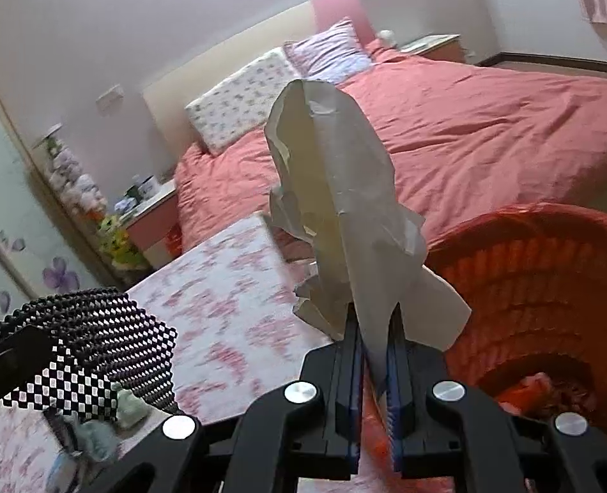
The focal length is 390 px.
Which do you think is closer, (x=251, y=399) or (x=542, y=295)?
(x=251, y=399)

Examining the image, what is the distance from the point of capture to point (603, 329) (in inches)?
11.98

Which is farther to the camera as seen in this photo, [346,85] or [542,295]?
[346,85]

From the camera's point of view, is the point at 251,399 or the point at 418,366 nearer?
the point at 418,366

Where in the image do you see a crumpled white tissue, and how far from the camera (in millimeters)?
[341, 212], 101 millimeters

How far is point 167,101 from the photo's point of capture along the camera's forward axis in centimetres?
212.9

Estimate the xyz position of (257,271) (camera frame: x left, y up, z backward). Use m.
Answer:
(0.053, -0.029, -0.449)

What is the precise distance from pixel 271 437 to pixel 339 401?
0.056ft

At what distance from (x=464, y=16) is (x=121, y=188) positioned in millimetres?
2708

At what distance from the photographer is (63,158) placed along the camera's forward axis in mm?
1990

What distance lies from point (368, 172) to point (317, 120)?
0.021 m

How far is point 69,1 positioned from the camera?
175.9cm

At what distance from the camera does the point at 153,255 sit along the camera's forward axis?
221.4 cm

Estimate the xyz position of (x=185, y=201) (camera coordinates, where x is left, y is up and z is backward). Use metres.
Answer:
(0.537, 0.194, -1.721)

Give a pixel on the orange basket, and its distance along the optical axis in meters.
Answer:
(600, 263), 0.276 meters

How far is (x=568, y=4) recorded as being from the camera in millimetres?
1751

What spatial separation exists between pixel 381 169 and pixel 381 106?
1536 mm

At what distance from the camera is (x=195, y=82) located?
2124mm

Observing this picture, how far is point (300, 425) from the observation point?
0.241 feet
